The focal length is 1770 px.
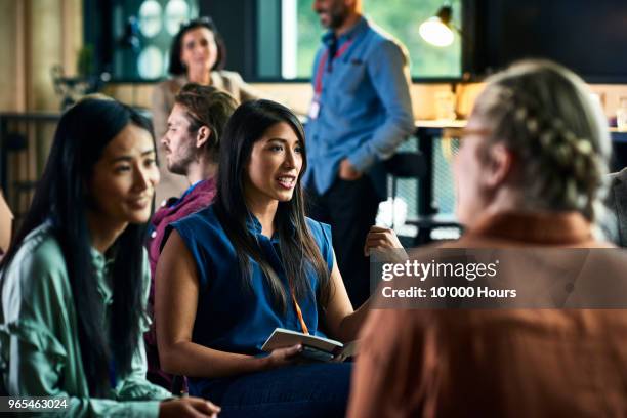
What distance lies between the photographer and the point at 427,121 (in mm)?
10540

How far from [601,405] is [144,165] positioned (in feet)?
4.02

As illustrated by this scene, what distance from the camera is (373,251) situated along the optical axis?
13.5ft

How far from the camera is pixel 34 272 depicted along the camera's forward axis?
2732 millimetres

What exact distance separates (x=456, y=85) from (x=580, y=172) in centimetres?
975

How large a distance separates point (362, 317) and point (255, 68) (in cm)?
878

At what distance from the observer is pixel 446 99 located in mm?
10845

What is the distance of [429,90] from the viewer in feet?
39.0

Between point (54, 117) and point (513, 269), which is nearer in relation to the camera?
point (513, 269)

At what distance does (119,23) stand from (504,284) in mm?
12348

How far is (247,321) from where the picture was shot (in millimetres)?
3881

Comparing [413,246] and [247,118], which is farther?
[413,246]

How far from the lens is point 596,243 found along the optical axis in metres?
2.07

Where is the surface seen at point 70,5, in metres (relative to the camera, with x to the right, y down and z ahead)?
(-1.94, -1.62, 14.13)

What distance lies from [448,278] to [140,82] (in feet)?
37.7

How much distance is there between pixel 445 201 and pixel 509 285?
1005 cm

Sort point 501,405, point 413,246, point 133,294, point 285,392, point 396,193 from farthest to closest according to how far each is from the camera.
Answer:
1. point 396,193
2. point 413,246
3. point 285,392
4. point 133,294
5. point 501,405

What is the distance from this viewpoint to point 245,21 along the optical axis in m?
12.9

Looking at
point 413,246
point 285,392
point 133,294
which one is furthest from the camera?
point 413,246

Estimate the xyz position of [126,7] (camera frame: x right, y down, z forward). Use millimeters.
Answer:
(-1478, -1592, 14027)

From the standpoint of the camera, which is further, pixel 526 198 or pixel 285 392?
pixel 285 392

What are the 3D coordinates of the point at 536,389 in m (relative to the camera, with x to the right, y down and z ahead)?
(0.24, 0.19, 1.91)

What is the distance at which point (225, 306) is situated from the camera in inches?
152
